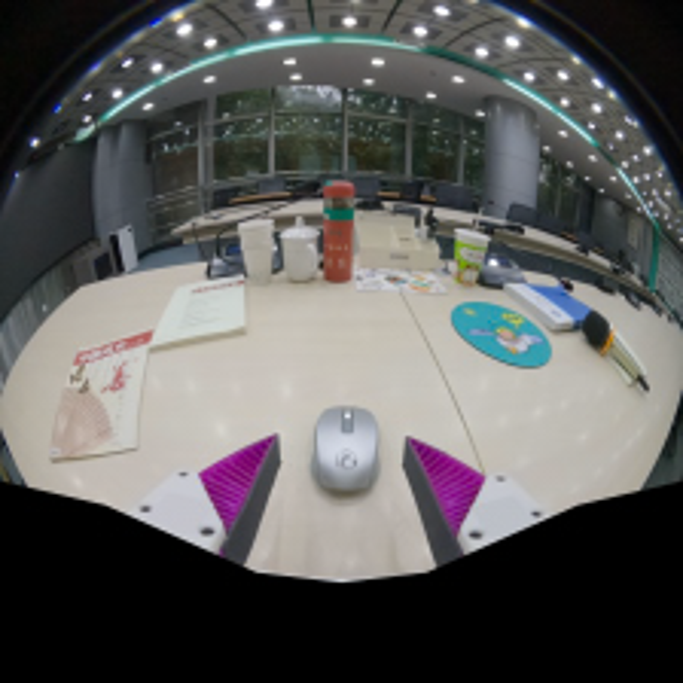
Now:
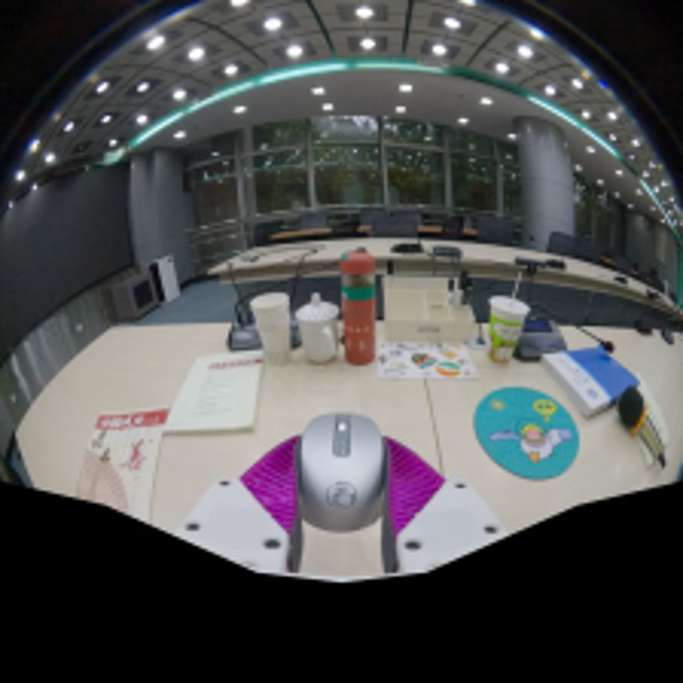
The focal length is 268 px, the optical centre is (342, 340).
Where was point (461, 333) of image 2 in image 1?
[428, 263]
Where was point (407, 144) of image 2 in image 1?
[370, 115]
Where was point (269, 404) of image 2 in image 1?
[258, 312]
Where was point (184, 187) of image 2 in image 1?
[146, 158]
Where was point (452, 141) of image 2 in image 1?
[417, 114]
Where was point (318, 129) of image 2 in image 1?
[282, 99]
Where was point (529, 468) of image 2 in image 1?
[510, 357]
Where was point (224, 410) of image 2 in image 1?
[213, 319]
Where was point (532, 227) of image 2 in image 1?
[491, 197]
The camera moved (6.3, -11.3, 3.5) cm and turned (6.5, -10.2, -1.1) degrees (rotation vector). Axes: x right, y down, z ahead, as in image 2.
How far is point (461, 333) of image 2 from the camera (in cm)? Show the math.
Same point in image 1: (428, 263)
Lens distortion: too large to triangulate
Depth ≈ 60.4 cm
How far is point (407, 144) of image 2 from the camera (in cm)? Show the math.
Same point in image 1: (370, 115)
Lens distortion: too large to triangulate
Depth ≈ 400.8 cm
